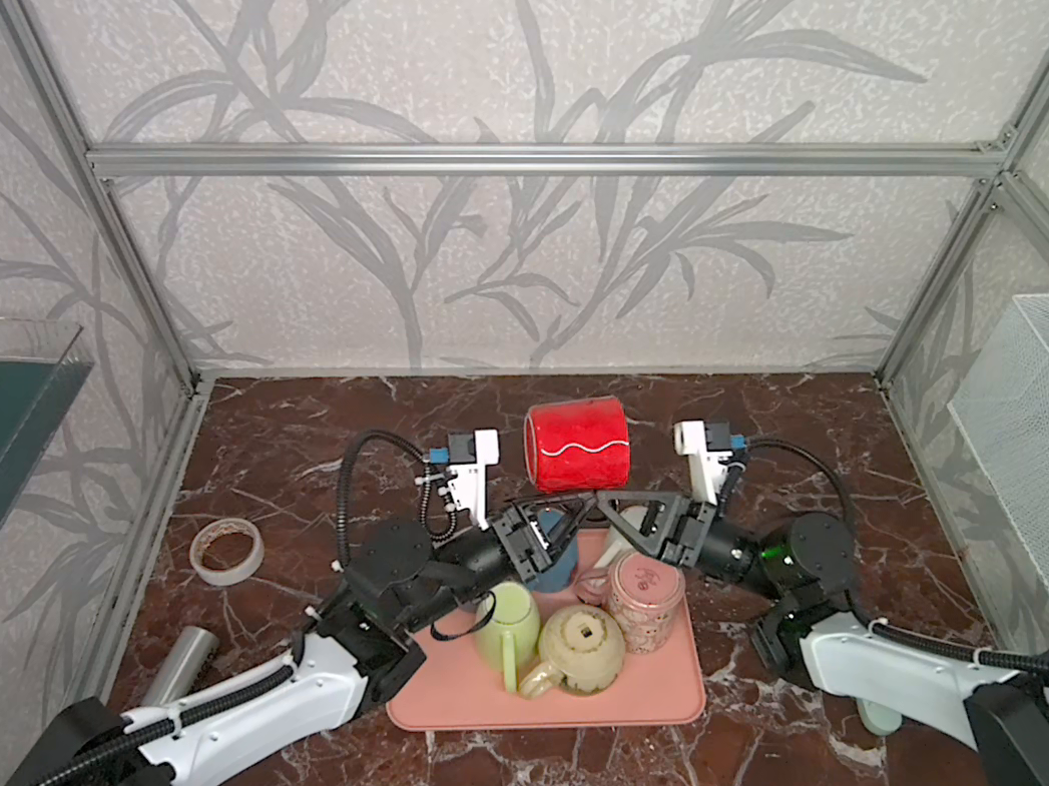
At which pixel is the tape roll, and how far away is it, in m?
(241, 572), 0.984 m
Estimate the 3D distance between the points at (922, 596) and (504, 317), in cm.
72.5
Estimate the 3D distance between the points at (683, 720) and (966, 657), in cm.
41.3
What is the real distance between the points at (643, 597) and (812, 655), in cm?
23.6
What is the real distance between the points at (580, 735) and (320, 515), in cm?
47.3
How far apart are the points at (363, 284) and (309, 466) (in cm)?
29.4
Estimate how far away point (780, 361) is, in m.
1.281
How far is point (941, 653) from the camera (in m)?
0.536
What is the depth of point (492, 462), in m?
0.675
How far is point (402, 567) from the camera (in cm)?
57.7
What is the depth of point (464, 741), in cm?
86.0
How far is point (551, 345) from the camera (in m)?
1.251
